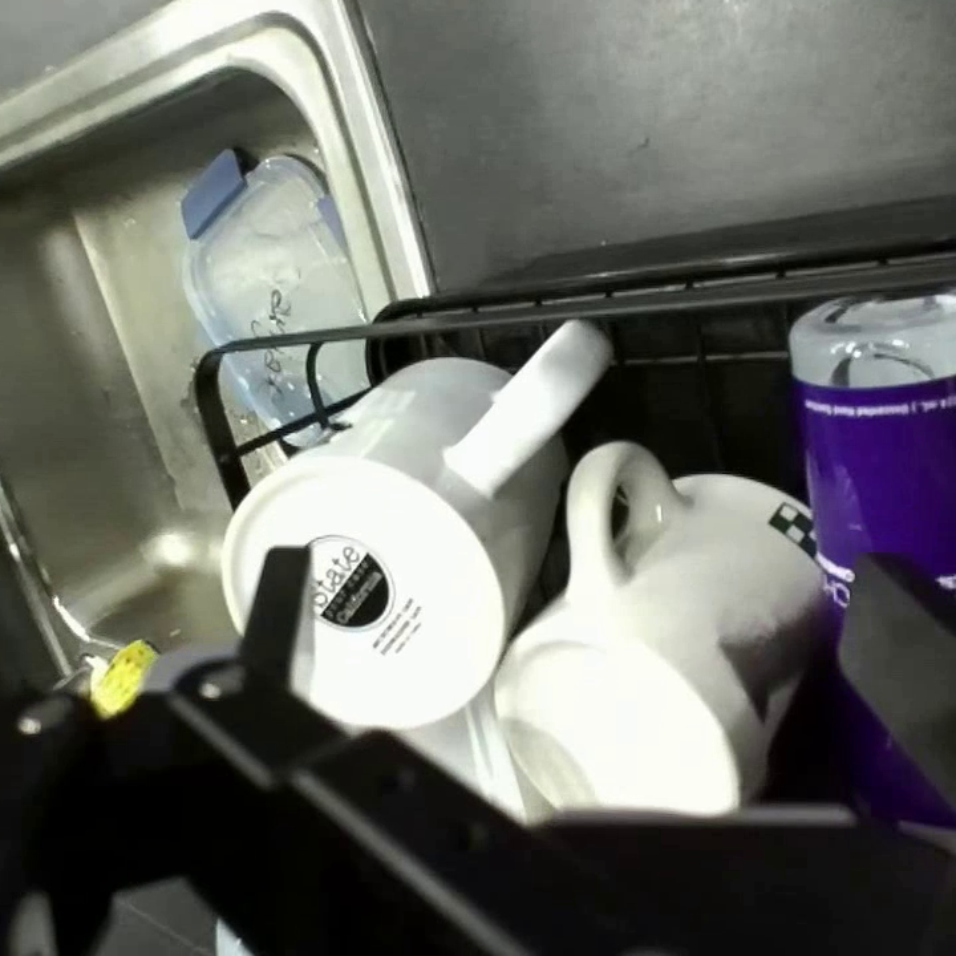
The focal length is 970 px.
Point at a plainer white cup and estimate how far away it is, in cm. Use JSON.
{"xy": [683, 624], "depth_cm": 26.0}
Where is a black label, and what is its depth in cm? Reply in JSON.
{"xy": [361, 594], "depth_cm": 29.1}
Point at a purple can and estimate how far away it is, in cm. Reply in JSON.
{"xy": [914, 450], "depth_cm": 22.5}
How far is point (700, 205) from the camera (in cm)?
33.8
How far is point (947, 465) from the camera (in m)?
0.225
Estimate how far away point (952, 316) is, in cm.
21.8
